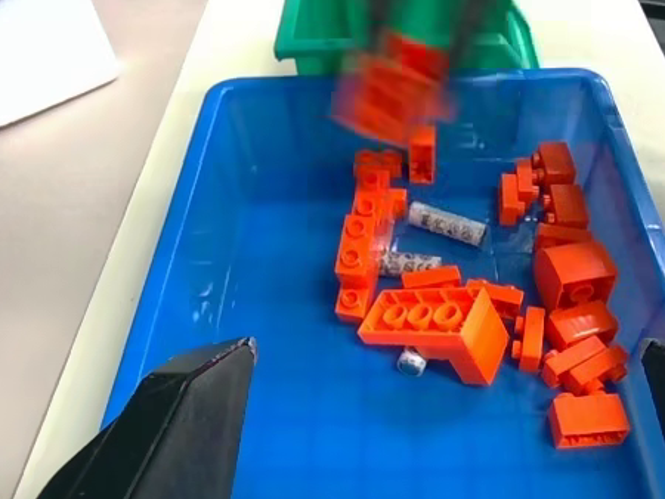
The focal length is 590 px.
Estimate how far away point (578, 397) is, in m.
0.253
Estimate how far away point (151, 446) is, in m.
0.065
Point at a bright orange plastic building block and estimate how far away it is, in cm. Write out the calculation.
Position in the image: (594, 420)
Edges: (550, 423), (627, 417)
Size in pixels = √((627 - 550)² + (423 - 417)²) = 77 px
True size ≈ 3.2 cm
Distance = focal length × true size / size in pixels = 590 × 3.2 / 77 = 24.5 cm
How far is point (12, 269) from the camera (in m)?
0.358
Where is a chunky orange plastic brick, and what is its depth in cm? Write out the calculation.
Position in the image: (574, 324)
Edges: (545, 329), (615, 320)
Size in pixels = √((615 - 545)² + (329 - 320)²) = 71 px
True size ≈ 3.2 cm
Distance = focal length × true size / size in pixels = 590 × 3.2 / 71 = 26.6 cm
